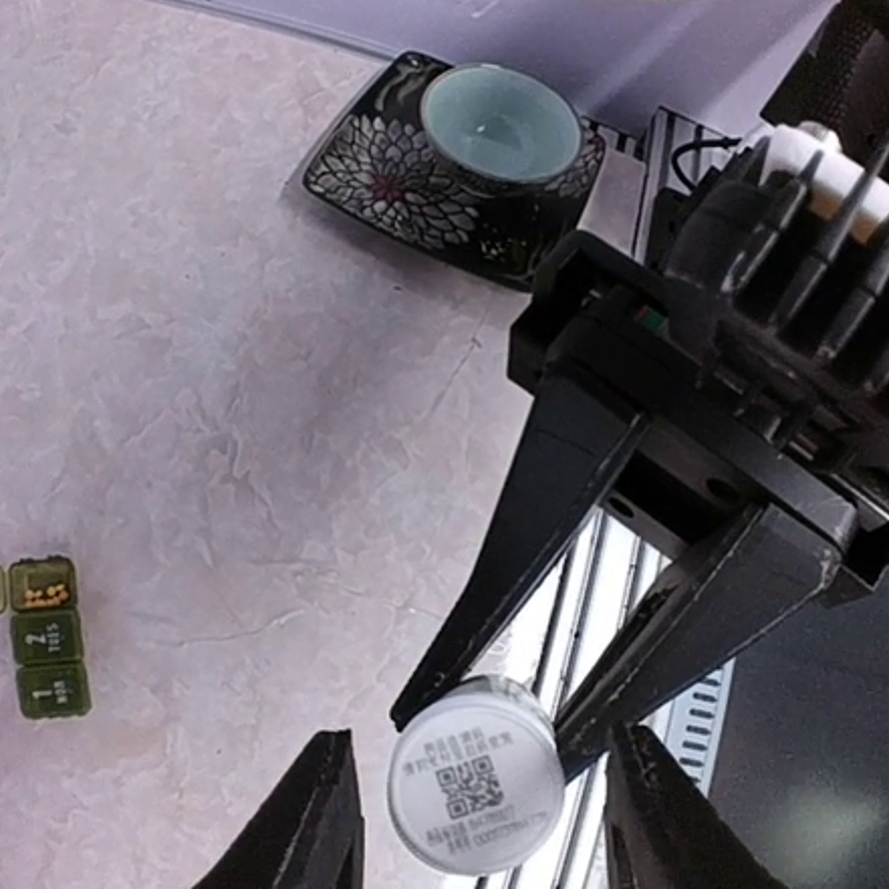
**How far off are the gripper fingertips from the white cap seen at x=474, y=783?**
I'd put it at 4 mm.

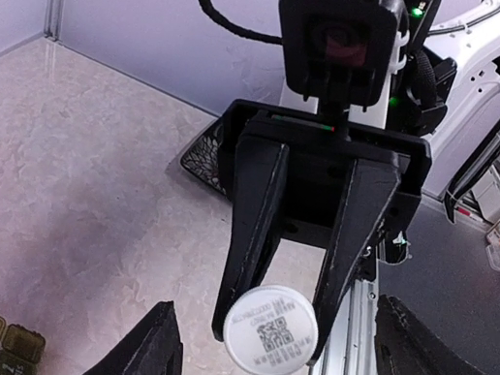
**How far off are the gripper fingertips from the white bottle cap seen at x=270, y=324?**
I'd put it at 14 mm.

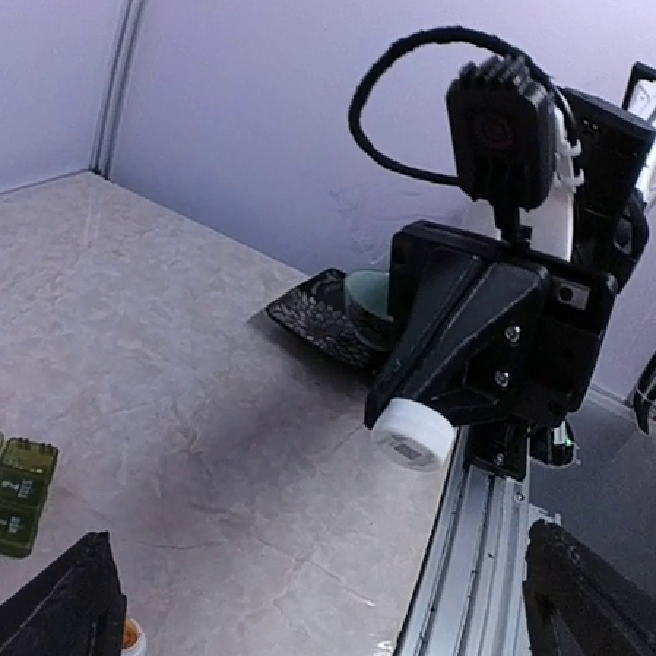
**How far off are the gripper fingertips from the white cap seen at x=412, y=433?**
I'd put it at 63 mm.

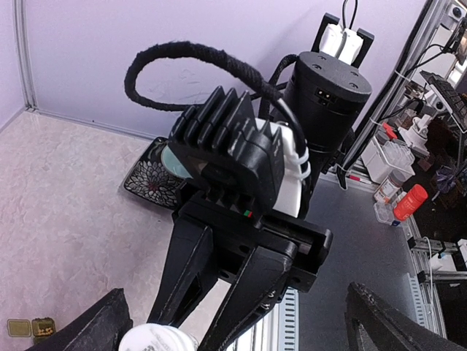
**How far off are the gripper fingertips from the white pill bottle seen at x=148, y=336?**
I'd put it at 37 mm.

